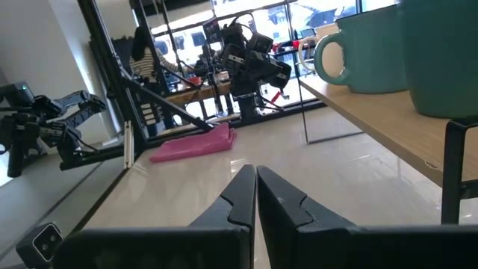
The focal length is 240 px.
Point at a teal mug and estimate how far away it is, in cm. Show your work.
Location: (367, 37)
Opposite edges: (353, 15), (363, 92)
Size in pixels = √((363 − 353)² + (92 − 15)²) = 78 px
Actual size ≈ 9.2 cm
Depth = focal length × actual size ÷ size in pixels = 240 × 9.2 ÷ 78 = 28.3 cm
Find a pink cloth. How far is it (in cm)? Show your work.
Location: (213, 142)
Opposite edges: (152, 154), (236, 133)
Size in pixels = √((236 − 152)² + (154 − 133)²) = 87 px
Actual size ≈ 24.3 cm
Depth = focal length × actual size ÷ size in pixels = 240 × 24.3 ÷ 87 = 67.0 cm
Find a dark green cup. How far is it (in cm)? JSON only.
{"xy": [438, 22], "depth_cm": 17.4}
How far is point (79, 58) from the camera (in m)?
3.77
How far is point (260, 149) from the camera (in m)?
0.59
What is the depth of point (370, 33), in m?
0.27
